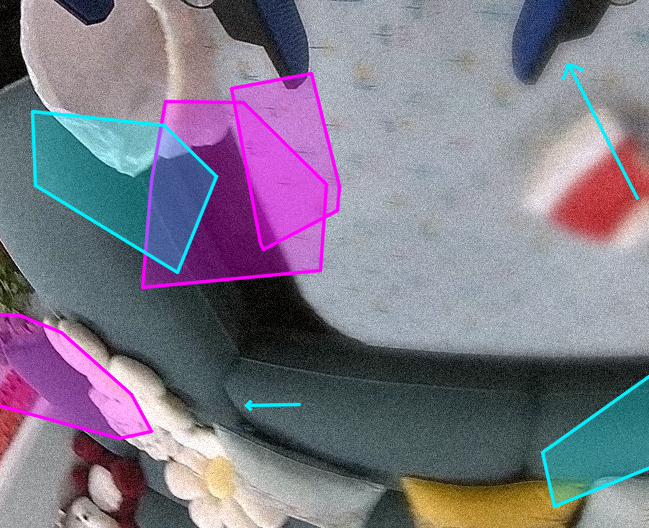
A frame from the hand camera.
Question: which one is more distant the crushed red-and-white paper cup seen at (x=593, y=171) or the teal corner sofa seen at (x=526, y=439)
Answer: teal corner sofa

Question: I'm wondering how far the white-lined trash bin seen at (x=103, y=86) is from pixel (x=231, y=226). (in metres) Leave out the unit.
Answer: 0.751

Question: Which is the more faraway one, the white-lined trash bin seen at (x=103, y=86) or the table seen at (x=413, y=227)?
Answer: white-lined trash bin

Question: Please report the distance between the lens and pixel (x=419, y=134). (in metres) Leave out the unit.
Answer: 0.299

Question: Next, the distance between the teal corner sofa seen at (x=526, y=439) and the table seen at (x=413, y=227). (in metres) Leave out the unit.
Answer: 0.621

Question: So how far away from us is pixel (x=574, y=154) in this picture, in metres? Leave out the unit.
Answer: 0.234

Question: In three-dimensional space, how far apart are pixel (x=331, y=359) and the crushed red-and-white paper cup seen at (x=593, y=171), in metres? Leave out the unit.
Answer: 0.795

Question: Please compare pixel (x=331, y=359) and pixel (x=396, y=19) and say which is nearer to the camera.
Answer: pixel (x=396, y=19)

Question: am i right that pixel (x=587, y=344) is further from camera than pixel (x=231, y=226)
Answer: No

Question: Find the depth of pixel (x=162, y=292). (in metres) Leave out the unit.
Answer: 0.823

